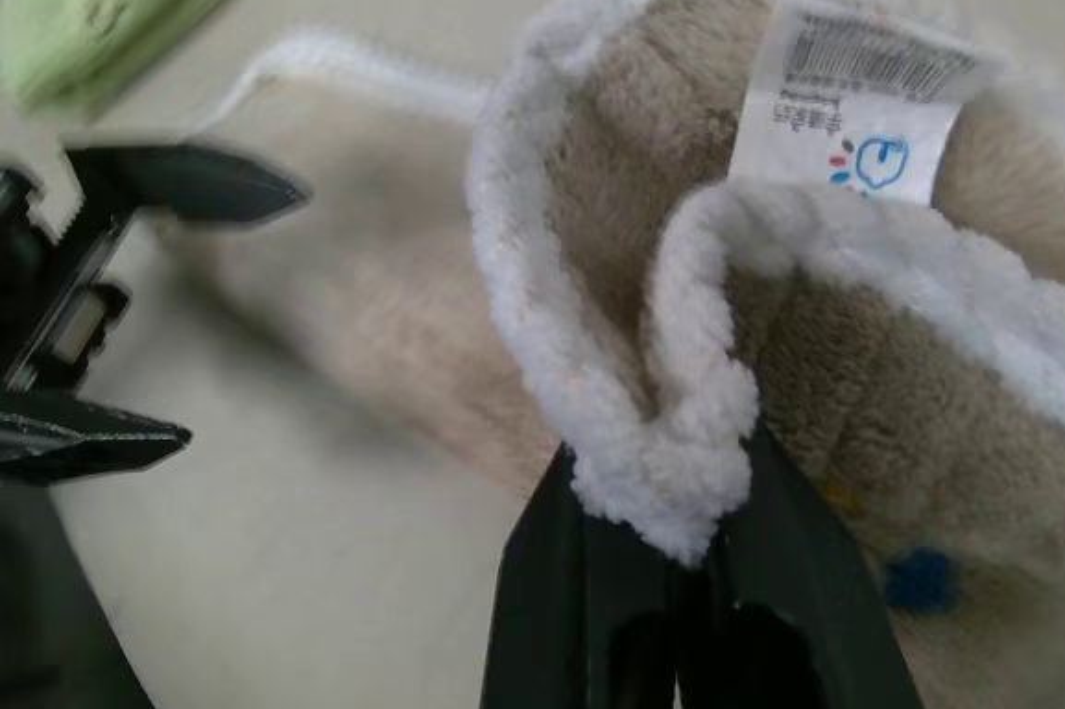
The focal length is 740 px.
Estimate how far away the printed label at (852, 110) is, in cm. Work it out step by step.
True size ≈ 2.8 cm
Edges: (749, 79), (947, 139)
Size in pixels = √((947 − 749)² + (139 − 79)²) = 207 px
Distance = focal length × true size / size in pixels = 740 × 2.8 / 207 = 10.0 cm
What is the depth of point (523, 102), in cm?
8.3
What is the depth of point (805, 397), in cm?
9.3
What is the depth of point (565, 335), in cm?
6.5
